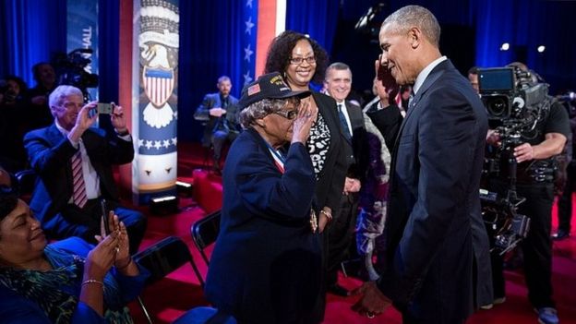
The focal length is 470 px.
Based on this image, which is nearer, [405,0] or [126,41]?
[126,41]

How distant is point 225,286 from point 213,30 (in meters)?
11.7

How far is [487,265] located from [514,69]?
1.65m

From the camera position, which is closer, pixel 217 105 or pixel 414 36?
pixel 414 36

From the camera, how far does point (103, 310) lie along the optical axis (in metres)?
1.78

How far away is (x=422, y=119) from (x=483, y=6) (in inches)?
492

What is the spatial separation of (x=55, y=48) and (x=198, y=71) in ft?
14.0

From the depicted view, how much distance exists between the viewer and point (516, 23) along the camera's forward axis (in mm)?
12477

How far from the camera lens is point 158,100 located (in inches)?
219

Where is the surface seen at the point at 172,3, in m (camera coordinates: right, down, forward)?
(-1.36, -1.87, 5.52)

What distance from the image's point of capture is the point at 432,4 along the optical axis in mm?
12328

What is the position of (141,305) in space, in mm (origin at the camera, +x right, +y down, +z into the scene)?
(-729, 713, 2336)

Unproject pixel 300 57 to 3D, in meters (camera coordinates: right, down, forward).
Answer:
(0.07, -0.61, 2.75)

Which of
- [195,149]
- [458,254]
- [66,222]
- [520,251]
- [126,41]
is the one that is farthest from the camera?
[195,149]

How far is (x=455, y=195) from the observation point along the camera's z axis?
1.36m

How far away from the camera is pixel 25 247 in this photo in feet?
5.30

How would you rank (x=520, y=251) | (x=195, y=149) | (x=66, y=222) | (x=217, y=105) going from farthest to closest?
1. (x=195, y=149)
2. (x=217, y=105)
3. (x=520, y=251)
4. (x=66, y=222)

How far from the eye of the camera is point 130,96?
6.09 meters

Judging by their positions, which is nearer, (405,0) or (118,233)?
(118,233)

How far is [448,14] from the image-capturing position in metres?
12.5

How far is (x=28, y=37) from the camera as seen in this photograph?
339 inches

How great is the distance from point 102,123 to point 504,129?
10.0m

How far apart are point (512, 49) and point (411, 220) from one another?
12756 mm
